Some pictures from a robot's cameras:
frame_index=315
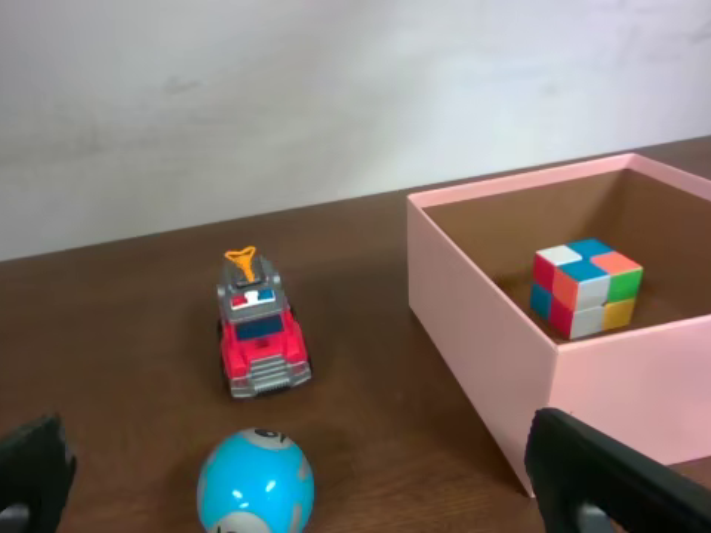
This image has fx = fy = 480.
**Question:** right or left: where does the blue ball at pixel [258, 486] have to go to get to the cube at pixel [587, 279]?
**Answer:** Right

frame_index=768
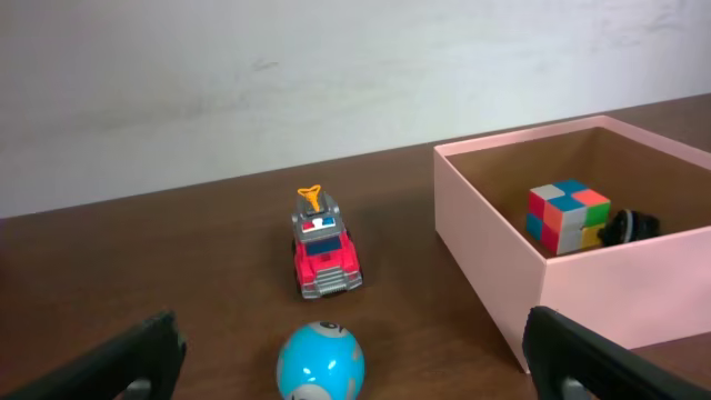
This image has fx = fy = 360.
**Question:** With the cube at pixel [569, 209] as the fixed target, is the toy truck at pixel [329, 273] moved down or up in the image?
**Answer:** Up

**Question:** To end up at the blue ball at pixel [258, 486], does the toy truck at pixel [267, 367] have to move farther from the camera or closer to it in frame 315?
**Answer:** Closer

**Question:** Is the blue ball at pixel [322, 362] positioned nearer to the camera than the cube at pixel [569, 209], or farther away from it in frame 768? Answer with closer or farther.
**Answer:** Closer

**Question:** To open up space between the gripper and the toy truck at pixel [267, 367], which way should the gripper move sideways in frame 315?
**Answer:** Right

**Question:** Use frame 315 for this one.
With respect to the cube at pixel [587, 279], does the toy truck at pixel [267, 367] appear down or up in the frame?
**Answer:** Down

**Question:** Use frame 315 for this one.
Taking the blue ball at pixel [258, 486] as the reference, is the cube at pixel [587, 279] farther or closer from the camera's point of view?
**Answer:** Farther

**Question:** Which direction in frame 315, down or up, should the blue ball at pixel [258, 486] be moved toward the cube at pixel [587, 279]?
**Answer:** Up

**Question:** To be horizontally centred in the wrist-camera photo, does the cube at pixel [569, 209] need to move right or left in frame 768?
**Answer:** Left

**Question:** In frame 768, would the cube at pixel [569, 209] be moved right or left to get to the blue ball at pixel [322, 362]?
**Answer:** Left

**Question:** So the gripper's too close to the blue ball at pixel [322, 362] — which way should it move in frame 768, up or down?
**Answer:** Up

